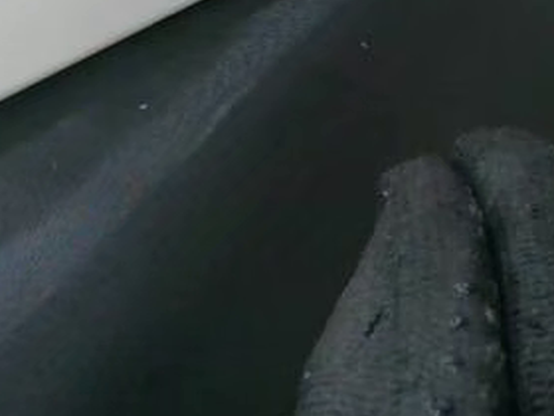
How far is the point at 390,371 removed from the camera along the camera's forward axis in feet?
0.202

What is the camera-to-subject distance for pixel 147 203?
7.12 inches

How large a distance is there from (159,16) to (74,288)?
2.60 inches

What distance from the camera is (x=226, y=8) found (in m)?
0.204

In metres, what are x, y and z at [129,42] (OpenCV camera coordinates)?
(-0.036, -0.041, 0.205)

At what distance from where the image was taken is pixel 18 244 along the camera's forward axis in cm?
17.6

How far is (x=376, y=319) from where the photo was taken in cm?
6.5

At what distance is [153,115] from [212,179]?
2.4cm

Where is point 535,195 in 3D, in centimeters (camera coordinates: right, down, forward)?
(2.4, -0.1, 7.4)

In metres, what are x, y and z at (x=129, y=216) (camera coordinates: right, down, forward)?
(-0.030, 0.001, 0.180)

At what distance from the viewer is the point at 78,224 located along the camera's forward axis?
181 mm

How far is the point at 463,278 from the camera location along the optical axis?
0.067 meters

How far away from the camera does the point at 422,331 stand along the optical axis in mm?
63

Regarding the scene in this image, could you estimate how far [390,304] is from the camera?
0.066 meters
